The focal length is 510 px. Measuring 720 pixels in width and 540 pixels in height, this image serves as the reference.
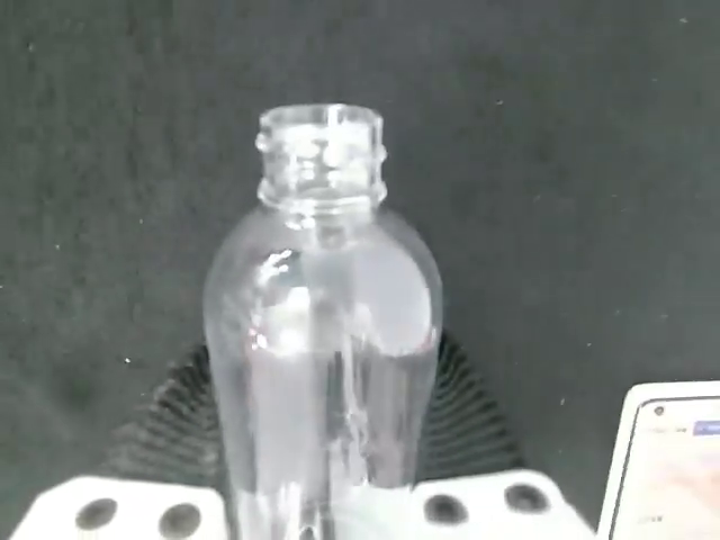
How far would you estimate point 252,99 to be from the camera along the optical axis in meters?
0.181

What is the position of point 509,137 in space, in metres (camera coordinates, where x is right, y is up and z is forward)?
(0.061, 0.050, 0.199)

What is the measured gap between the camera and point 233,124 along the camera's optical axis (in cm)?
18.1

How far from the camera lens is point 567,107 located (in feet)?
0.658

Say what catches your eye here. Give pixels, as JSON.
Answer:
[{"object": "held bottle", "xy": [324, 305]}]

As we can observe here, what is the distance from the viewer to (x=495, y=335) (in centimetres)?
21.4

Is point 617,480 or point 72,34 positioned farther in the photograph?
point 617,480

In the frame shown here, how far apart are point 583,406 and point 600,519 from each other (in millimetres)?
59

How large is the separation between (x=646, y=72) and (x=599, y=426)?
15.2 cm

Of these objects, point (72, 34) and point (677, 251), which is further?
point (677, 251)

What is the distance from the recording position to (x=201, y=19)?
0.173m

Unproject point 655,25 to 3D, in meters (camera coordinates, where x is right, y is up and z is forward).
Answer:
(0.119, 0.094, 0.200)

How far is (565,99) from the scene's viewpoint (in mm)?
200

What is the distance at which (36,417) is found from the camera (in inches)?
7.47

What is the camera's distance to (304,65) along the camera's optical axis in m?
0.182

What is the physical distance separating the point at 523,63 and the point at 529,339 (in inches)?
4.36

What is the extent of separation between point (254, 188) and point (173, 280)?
4.5 centimetres

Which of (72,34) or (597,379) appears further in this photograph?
(597,379)
